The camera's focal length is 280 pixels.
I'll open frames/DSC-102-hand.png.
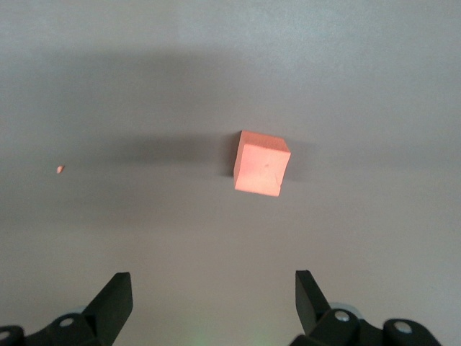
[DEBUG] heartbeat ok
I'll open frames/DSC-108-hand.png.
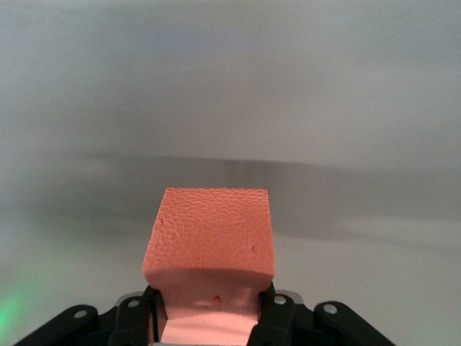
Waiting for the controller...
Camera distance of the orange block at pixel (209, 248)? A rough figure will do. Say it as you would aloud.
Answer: One hundred twenty-four millimetres.
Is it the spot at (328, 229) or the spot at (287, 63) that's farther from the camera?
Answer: The spot at (328, 229).
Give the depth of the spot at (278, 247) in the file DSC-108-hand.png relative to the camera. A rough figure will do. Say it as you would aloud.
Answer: Two hundred fifty millimetres.
